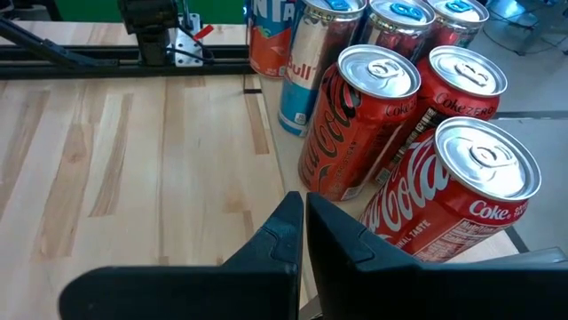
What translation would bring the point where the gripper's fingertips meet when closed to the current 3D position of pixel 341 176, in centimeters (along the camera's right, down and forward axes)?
(3.5, -0.3, 11.2)

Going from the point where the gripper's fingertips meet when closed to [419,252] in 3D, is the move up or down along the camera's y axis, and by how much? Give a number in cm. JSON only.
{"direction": "down", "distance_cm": 4.0}

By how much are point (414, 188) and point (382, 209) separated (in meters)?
0.038

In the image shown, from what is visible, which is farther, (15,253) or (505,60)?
(505,60)

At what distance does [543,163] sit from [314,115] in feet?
7.207

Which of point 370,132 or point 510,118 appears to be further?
point 510,118

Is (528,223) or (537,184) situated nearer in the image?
(537,184)

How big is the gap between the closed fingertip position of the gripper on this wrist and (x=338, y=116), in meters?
0.091

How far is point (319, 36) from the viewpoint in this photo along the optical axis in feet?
0.705

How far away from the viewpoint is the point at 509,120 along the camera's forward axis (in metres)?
1.957

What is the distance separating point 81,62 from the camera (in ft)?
1.634

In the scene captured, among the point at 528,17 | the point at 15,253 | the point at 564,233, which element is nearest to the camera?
the point at 15,253

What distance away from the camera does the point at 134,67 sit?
20.67 inches

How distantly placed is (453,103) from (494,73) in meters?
0.046

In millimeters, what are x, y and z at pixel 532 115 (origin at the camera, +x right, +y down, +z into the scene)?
(1788, -295, 2031)

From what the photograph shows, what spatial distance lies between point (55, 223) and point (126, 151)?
5.09 inches

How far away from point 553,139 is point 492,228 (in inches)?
96.54

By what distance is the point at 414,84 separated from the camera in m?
0.180

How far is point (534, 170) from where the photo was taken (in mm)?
145

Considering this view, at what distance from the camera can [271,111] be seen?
0.325 meters

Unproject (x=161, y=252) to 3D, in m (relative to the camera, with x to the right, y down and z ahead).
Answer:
(-0.150, 0.119, 0.354)

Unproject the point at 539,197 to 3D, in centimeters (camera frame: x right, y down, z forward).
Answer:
(141.7, 22.7, 157.1)

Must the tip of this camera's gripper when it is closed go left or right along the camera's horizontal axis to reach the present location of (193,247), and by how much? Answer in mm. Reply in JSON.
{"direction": "left", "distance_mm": 123}

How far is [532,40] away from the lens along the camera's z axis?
266.4cm

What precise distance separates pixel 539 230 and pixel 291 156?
1.767 meters

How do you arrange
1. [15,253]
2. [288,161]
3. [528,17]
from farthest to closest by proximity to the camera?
1. [528,17]
2. [15,253]
3. [288,161]

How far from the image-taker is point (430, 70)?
0.193m
